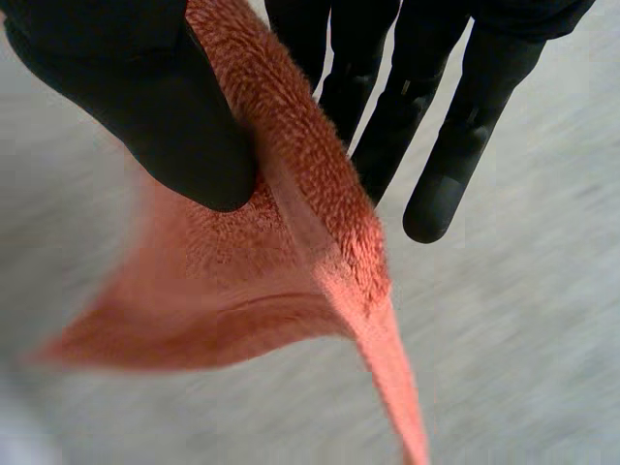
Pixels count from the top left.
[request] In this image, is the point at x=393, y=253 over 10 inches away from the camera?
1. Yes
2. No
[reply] 1
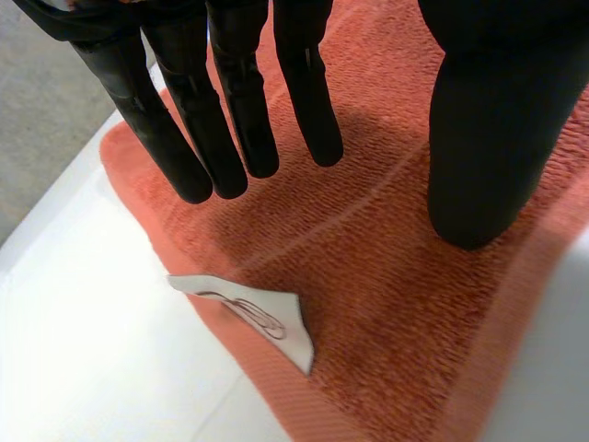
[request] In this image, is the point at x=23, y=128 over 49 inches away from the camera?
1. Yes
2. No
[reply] 2
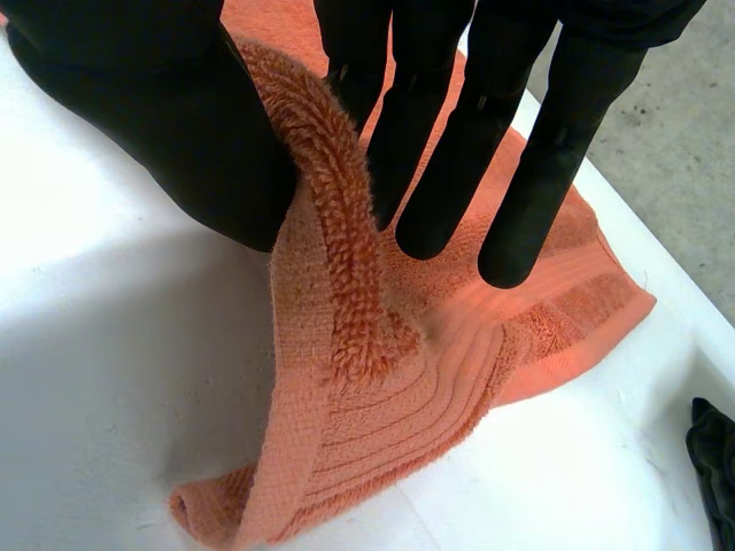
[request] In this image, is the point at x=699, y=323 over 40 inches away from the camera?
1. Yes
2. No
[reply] 2
